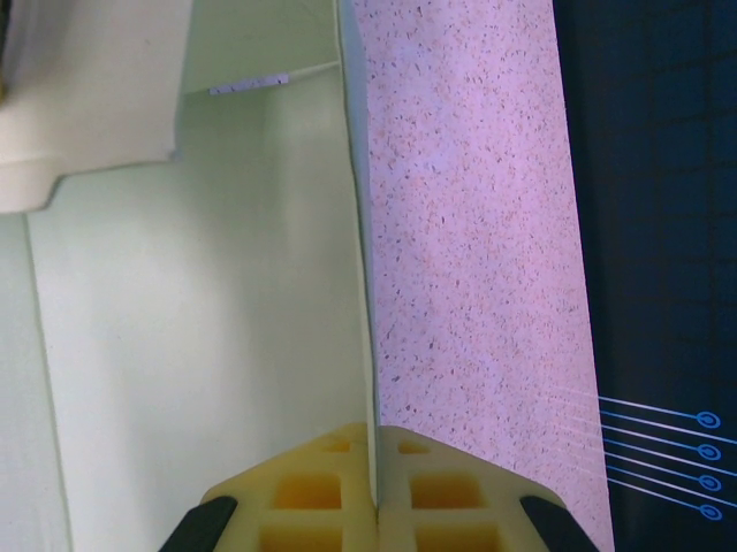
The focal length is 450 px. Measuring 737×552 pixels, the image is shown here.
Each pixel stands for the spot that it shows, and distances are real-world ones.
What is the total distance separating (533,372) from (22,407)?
1.033ft

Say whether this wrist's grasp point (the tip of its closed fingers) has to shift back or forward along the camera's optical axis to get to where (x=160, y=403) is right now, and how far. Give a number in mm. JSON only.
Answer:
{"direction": "forward", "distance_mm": 67}

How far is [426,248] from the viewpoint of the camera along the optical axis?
0.815 feet

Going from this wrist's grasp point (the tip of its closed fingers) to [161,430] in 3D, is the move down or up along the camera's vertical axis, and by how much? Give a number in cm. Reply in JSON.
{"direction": "down", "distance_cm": 1.9}

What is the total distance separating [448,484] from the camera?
72 millimetres

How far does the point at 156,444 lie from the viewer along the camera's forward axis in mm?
159

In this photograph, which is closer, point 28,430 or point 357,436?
point 357,436

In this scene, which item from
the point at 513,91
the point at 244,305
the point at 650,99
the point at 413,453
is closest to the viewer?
the point at 413,453

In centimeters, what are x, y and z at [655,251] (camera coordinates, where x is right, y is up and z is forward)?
(24.4, 2.5, 38.2)

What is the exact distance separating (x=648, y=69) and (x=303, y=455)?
1.278 feet

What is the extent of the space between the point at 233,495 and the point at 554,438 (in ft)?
1.229

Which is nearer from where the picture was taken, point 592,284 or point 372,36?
point 372,36

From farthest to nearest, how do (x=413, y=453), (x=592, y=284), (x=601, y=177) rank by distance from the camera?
(x=592, y=284)
(x=601, y=177)
(x=413, y=453)

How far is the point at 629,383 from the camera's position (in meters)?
0.444

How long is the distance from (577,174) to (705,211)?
99mm

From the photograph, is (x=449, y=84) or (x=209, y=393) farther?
(x=449, y=84)

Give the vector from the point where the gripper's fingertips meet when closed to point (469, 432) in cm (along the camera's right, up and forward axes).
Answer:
(6.2, -6.3, 19.5)

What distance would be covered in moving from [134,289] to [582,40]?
37.6 centimetres

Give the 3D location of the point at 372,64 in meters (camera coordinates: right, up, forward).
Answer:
(0.001, 0.103, 0.213)

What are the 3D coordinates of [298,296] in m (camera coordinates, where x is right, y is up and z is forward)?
(-0.030, -0.007, 0.192)

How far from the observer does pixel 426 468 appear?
0.235 feet

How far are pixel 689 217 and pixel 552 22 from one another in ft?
0.615

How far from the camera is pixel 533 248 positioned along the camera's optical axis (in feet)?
1.099

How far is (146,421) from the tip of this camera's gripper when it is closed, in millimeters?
104

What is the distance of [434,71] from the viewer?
0.805 ft

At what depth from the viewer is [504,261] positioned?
0.307 metres

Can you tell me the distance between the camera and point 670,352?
406 mm
